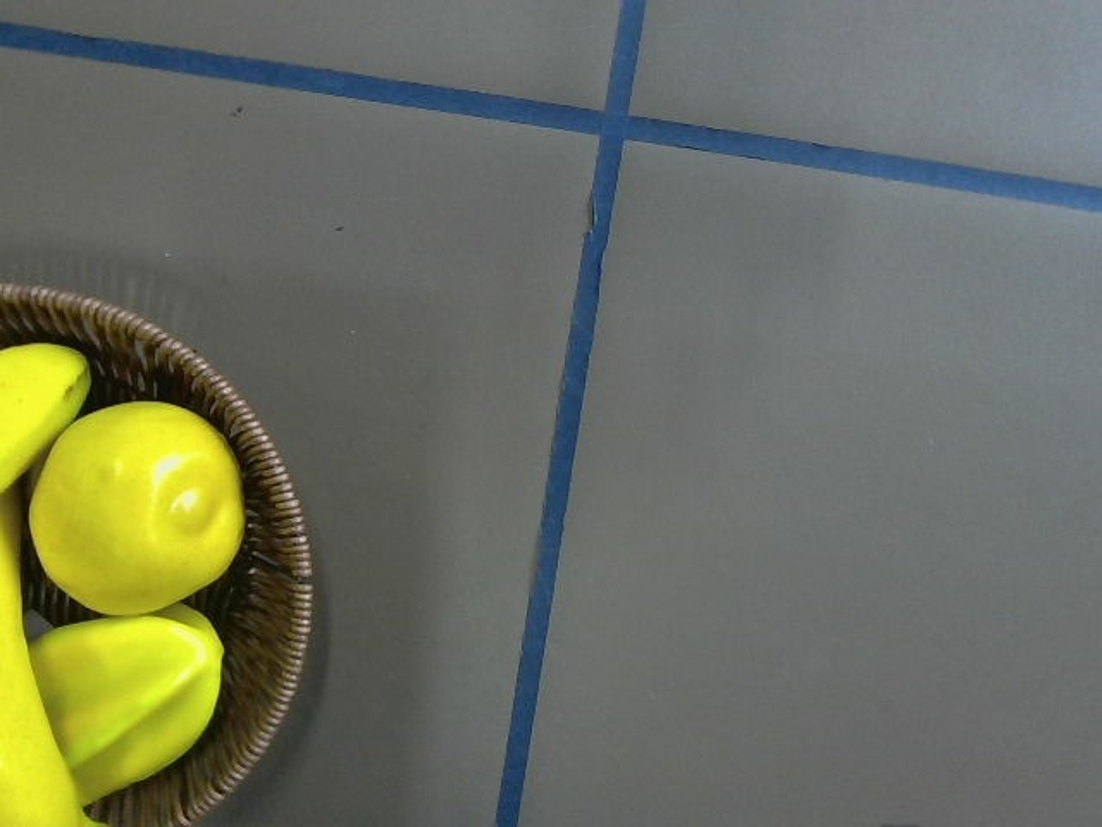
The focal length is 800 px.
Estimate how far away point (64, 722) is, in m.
0.287
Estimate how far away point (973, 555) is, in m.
0.356
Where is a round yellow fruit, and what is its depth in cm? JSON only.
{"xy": [135, 507], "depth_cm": 27.5}
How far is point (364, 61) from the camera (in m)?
0.338
